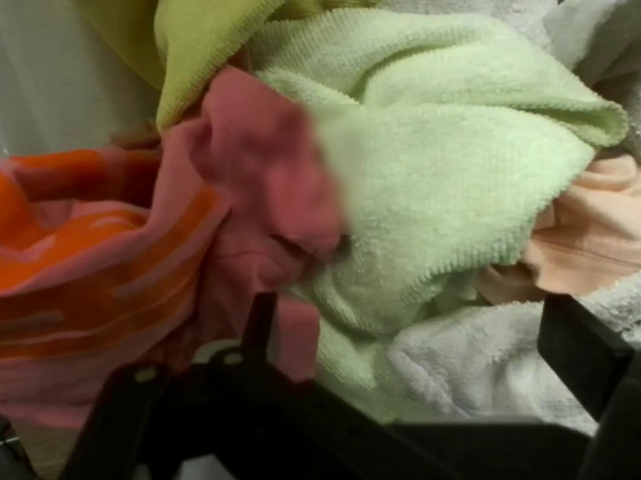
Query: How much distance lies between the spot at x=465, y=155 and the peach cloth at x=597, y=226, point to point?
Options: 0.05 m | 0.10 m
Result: 0.05 m
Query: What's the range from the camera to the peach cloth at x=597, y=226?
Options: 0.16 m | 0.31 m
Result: 0.16 m
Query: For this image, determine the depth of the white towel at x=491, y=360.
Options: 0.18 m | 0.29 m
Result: 0.18 m
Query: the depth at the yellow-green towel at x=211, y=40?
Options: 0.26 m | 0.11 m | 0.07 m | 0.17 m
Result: 0.17 m
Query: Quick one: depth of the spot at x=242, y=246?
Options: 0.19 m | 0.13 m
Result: 0.19 m
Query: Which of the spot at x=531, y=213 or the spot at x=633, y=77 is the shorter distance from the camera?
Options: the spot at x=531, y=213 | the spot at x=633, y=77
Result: the spot at x=531, y=213
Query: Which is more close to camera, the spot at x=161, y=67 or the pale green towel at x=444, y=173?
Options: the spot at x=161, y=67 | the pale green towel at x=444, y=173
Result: the pale green towel at x=444, y=173
